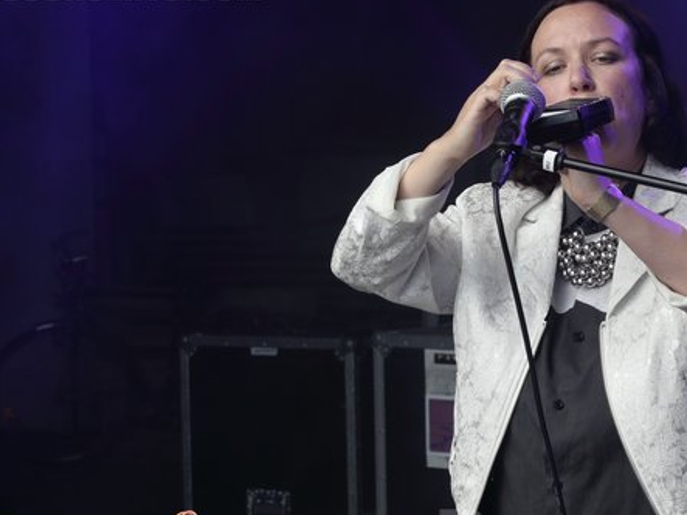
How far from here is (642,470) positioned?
431 centimetres

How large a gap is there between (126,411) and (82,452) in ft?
0.80

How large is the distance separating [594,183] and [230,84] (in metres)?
7.88

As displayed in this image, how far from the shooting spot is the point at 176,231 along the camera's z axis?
12.3m

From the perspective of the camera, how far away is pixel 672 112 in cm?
471

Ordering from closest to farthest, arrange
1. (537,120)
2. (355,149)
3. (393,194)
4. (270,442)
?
(537,120), (393,194), (270,442), (355,149)

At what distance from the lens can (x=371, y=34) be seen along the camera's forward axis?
11504 mm

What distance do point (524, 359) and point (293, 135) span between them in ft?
24.3

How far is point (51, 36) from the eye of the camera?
12162 millimetres

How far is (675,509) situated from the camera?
14.0 feet

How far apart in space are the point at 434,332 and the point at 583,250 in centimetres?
457

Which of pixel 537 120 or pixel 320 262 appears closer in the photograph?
pixel 537 120

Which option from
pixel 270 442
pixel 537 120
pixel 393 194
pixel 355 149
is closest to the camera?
pixel 537 120

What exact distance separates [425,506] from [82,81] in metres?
3.60

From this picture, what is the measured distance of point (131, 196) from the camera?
40.4ft

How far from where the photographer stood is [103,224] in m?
12.3

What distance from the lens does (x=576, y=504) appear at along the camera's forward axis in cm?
443

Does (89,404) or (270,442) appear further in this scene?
(89,404)

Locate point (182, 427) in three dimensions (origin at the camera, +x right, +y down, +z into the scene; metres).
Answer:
(-0.52, 0.55, 10.21)

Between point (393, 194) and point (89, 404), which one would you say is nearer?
point (393, 194)

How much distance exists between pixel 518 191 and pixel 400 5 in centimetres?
663

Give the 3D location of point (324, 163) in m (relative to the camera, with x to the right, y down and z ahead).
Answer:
(-0.07, -0.35, 11.81)

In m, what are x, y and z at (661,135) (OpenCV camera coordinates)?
(0.47, -0.18, 4.68)
